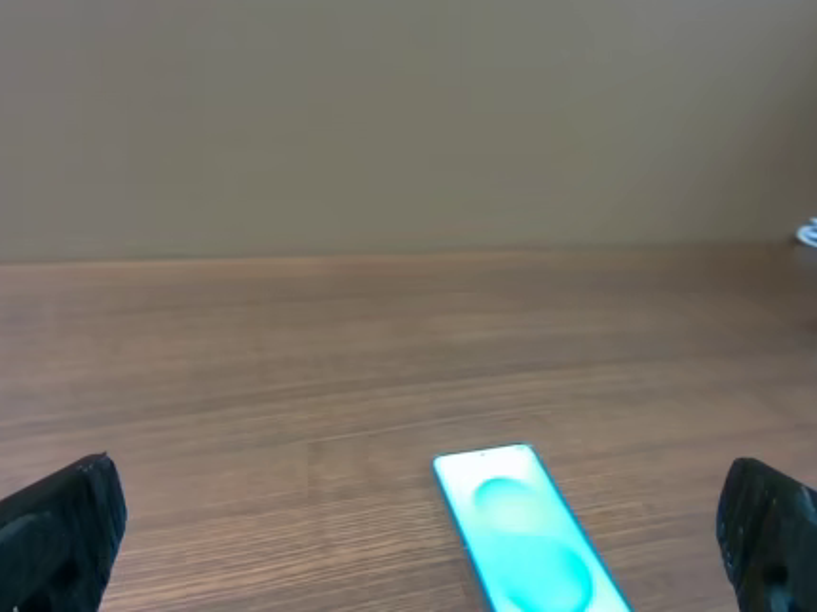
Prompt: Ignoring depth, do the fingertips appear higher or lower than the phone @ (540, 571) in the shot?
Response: higher

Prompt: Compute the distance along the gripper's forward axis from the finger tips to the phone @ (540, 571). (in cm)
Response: approx. 15.0 centimeters

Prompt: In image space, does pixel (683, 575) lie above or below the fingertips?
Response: below

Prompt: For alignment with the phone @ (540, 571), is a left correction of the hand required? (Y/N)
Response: N

